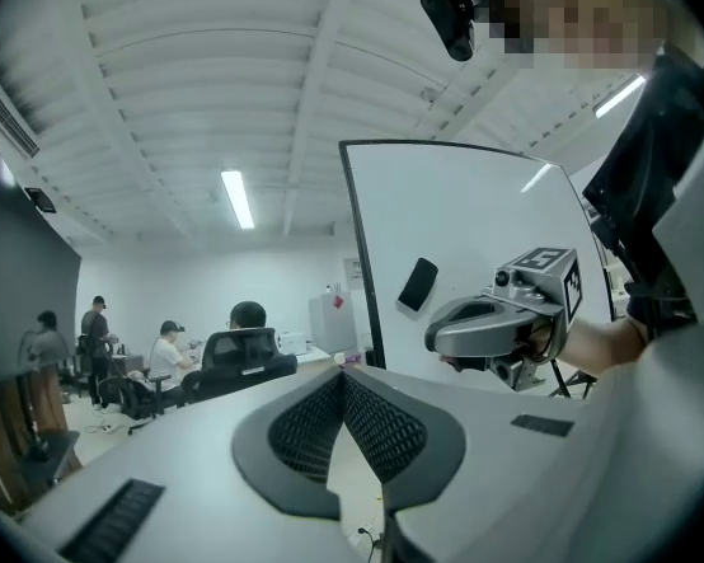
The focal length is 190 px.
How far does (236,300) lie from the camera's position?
9.541ft

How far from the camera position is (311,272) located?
3.423 m

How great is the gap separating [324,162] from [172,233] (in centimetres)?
308.4

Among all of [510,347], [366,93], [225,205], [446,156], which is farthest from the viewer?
[225,205]

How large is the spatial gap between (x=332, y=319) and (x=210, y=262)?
2.335 meters

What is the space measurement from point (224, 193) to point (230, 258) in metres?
1.176

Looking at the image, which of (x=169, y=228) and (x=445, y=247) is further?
(x=169, y=228)

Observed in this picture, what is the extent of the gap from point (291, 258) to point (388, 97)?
2822 mm

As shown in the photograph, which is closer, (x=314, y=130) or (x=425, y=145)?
(x=425, y=145)

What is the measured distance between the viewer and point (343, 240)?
143.90 inches

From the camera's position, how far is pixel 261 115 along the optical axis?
1.251 m

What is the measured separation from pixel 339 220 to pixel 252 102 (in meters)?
2.584

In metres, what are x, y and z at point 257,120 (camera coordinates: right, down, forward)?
(-0.869, -1.484, 1.295)

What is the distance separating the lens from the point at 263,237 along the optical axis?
3241mm

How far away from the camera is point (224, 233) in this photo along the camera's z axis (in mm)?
2988

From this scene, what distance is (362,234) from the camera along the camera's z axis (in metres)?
0.448

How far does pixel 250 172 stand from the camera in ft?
6.400

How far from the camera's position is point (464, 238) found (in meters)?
0.468

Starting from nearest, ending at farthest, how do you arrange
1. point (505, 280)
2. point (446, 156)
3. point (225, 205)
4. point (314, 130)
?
point (505, 280), point (446, 156), point (314, 130), point (225, 205)

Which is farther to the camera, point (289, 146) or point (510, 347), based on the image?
point (289, 146)

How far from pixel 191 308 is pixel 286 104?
324.2cm

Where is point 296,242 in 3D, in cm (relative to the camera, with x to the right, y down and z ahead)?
(-103.8, -73.6, 344.2)

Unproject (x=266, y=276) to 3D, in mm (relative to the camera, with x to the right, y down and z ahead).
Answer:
(-1491, -75, 3144)
